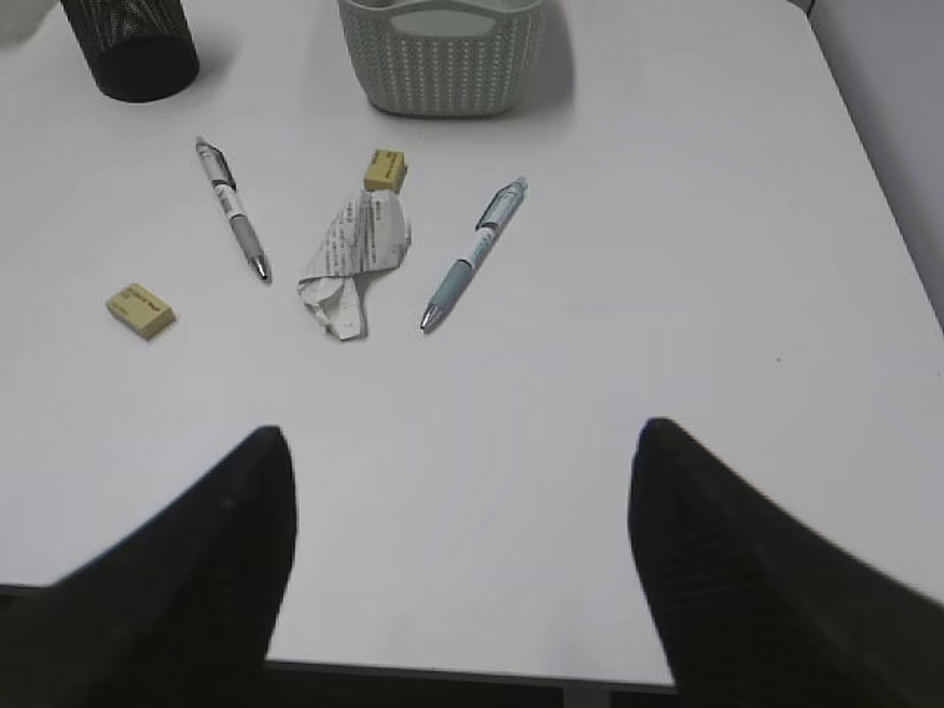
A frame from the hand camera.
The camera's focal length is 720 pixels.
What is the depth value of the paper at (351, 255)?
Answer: ~417 mm
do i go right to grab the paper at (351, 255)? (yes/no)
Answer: no
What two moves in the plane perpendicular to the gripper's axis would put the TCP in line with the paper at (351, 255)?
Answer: left: 61 mm, down: 62 mm
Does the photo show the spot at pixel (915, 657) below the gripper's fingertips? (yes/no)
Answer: yes
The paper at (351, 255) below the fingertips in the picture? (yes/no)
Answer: no
